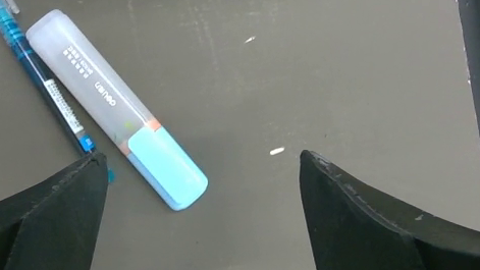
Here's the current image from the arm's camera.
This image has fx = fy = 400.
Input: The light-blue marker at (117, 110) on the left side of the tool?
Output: Yes
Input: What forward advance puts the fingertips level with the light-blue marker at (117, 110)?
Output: I'd say 0.044 m.
